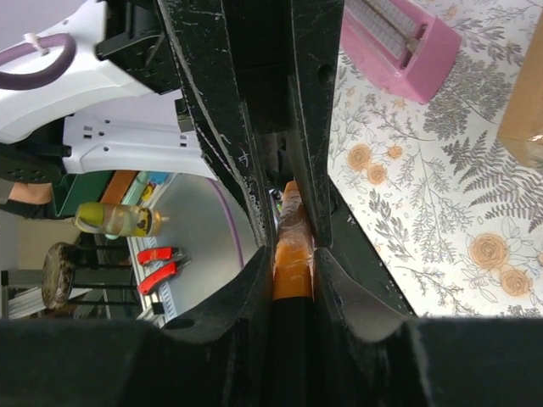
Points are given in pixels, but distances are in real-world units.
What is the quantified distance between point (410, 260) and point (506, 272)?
0.359 ft

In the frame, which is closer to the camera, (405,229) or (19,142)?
(19,142)

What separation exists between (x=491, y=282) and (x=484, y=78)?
241 mm

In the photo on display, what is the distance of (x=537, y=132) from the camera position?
273 mm

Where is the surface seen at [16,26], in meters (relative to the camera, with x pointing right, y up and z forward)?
(-0.378, 0.263, 0.570)

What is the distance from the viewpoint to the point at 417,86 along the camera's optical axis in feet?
1.446

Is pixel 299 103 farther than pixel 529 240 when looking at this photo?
No

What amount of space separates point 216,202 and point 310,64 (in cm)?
62.2

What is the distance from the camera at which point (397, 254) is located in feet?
1.536

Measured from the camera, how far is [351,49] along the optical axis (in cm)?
44.2

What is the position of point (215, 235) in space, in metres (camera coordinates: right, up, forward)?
(-0.110, -0.064, 0.743)

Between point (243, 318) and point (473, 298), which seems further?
point (473, 298)

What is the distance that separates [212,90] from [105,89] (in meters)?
0.195

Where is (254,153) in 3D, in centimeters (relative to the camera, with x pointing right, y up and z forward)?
(-0.7, 2.1, 15.5)

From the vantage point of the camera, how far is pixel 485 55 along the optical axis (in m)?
0.423

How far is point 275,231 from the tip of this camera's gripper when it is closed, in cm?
2.6

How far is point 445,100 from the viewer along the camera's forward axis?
45.1 cm

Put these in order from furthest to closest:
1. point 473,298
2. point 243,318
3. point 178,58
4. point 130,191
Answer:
point 130,191 > point 473,298 > point 178,58 > point 243,318

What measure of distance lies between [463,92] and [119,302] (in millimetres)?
2281

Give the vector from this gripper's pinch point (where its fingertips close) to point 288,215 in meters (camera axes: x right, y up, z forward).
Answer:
(-0.001, 0.014, 0.025)

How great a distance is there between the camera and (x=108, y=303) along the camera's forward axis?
223.0 cm

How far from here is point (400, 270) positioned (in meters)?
0.463

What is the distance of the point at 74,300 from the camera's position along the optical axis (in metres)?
2.161

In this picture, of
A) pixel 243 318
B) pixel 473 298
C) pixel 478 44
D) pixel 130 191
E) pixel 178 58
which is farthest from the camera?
pixel 130 191

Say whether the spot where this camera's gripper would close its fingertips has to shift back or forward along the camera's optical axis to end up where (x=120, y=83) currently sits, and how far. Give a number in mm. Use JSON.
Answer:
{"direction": "forward", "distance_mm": 143}

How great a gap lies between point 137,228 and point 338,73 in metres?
0.570

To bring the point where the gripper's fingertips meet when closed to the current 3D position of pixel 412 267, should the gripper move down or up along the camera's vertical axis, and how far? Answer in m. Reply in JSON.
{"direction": "down", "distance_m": 0.061}
